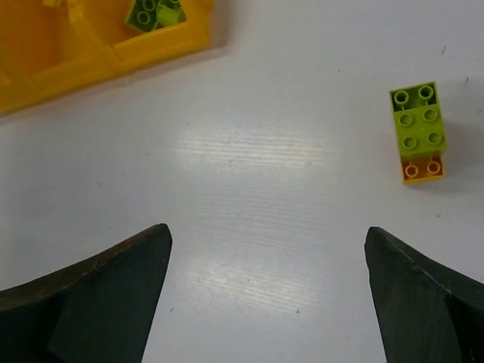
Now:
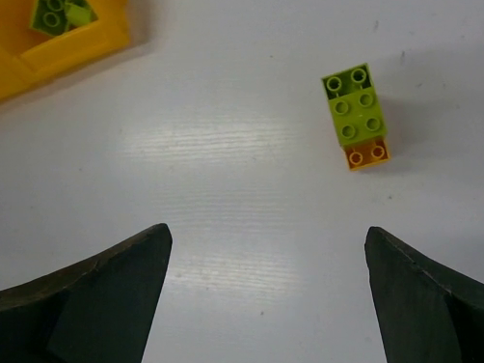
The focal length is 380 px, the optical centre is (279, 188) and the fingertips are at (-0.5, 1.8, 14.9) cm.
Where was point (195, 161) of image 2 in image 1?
[253, 159]
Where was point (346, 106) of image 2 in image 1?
[410, 119]
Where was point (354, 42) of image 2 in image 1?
[420, 64]
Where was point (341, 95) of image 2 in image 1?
[407, 108]
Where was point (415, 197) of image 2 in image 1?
[463, 218]
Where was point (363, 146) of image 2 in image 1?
[421, 160]
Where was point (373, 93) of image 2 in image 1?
[438, 109]
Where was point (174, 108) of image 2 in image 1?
[241, 108]
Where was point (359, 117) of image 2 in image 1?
[421, 130]
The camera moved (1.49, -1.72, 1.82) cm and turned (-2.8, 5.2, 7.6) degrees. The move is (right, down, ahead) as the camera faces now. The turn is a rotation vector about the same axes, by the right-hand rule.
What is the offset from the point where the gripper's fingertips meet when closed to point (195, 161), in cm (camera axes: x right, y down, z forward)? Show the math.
Match in image 1: (253, 159)
Lens distortion: small
With the camera's turn undone = (253, 159) rotated by (2.8, -5.2, -7.6) degrees = (213, 146)
Parallax in x = 213 - 195 = 18 px
Pixels from centre = 213 - 279 = -66 px
Depth = (focal length * move right - pixels from centre * move ahead) / parallax = (380 * 1.49 - (-66) * 1.82) / 18 = (566.2 - (-120.12)) / 18 = 686.32 / 18 = 38.1 cm
Right of the camera = (x - centre x) * depth / focal length = (195 - 279) * 38.1 / 380 = -8.4 cm
Down from the camera = (y - centre y) * depth / focal length = (161 - 188) * 38.1 / 380 = -2.7 cm
From the fingertips = (right, down, depth) - fingertips = (-8.4, -2.7, 38.1) - (-0.5, 1.8, 14.9) = (-7.9, -4.5, 23.2) cm
Between the fingers? no
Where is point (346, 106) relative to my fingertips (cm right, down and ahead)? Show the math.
Match in image 1: (410, 119)
Lens distortion: small
With the camera's turn undone = (410, 119) rotated by (2.8, -5.2, -7.6) degrees = (363, 87)
Parallax in y = 87 - 106 = -19 px
Pixels from centre = 87 - 188 = -101 px
Depth = (focal length * move down - pixels from centre * move ahead) / parallax = (380 * (-1.72) - (-101) * 1.82) / (-19) = (-653.6 - (-183.82)) / (-19) = -469.78 / (-19) = 24.7 cm
Right of the camera = (x - centre x) * depth / focal length = (346 - 279) * 24.7 / 380 = 4.4 cm
Down from the camera = (y - centre y) * depth / focal length = (106 - 188) * 24.7 / 380 = -5.3 cm
From the fingertips = (right, down, depth) - fingertips = (4.4, -5.3, 24.7) - (-0.5, 1.8, 14.9) = (4.9, -7.1, 9.8) cm
Between the fingers? no
